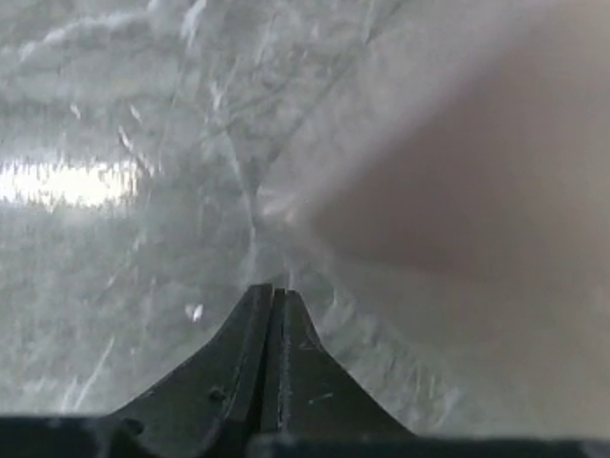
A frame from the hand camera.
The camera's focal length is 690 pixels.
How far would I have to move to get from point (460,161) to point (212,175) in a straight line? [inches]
4.3 inches
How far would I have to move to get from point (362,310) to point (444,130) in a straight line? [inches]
3.4 inches
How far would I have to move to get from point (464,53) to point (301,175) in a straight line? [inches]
3.5 inches
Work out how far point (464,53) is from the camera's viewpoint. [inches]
11.7 inches
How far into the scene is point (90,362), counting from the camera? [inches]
10.8 inches
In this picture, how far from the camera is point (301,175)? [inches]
11.4 inches
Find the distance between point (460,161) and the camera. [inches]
11.8 inches
